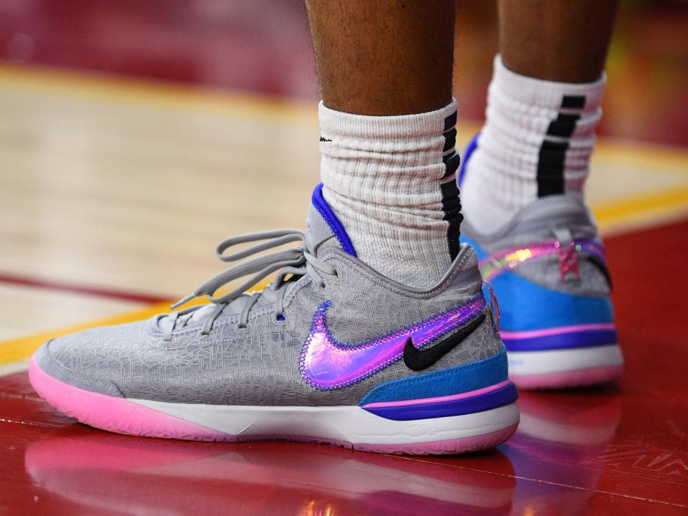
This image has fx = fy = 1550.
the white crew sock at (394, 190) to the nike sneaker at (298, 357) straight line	13 centimetres.
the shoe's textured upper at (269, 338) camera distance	101 centimetres.
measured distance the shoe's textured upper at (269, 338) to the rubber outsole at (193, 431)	8 centimetres.
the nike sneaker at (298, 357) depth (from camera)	100 centimetres.
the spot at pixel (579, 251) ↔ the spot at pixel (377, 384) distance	26 centimetres.
